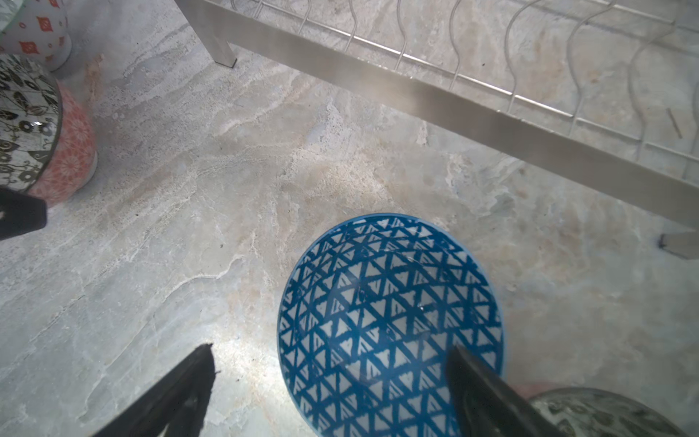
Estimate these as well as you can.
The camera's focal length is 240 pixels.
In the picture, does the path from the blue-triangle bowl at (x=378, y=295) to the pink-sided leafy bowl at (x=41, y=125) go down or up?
Up
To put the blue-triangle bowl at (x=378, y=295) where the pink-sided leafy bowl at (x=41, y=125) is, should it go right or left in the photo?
Left
